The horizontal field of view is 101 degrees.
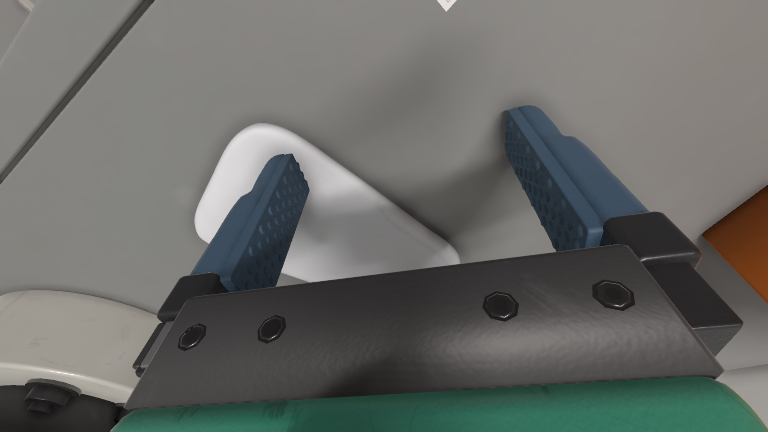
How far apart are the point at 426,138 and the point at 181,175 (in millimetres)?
103

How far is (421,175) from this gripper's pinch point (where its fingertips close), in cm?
1.7

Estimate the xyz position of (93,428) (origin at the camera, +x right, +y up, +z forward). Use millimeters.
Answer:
(-173, -127, 189)

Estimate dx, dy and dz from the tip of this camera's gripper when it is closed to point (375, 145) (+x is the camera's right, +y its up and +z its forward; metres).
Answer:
(-0.009, 0.004, 0.003)

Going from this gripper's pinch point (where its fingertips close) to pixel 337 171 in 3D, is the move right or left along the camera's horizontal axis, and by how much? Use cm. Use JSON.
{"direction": "left", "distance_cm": 2.4}

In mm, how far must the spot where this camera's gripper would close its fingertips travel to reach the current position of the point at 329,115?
28

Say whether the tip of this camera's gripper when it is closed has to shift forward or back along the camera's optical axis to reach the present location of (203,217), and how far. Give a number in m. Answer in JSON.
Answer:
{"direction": "forward", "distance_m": 0.023}

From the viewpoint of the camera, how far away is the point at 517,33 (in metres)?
0.10

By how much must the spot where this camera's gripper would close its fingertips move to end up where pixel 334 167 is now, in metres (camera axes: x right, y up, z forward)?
(-0.025, -0.005, 0.004)

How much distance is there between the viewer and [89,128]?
0.12 m

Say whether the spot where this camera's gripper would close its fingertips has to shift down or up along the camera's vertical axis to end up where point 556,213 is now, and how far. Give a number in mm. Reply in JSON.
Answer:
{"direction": "down", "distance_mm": 23}

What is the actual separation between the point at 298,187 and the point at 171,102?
5.3 centimetres

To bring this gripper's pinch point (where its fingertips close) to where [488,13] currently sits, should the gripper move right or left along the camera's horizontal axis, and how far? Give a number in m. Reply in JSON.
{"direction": "right", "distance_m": 0.025}

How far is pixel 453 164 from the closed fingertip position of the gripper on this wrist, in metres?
0.02

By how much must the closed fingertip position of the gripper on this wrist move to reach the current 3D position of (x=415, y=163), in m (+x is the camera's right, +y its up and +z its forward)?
(0.007, -0.002, 0.008)

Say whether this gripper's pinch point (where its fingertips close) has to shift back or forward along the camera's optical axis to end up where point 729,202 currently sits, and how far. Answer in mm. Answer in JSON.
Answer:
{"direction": "forward", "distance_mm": 19}

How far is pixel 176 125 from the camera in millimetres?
118

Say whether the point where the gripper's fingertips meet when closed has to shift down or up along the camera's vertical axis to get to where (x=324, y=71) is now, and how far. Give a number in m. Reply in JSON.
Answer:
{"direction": "up", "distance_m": 0.024}

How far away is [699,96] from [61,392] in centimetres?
32.8

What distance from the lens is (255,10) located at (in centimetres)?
9.2
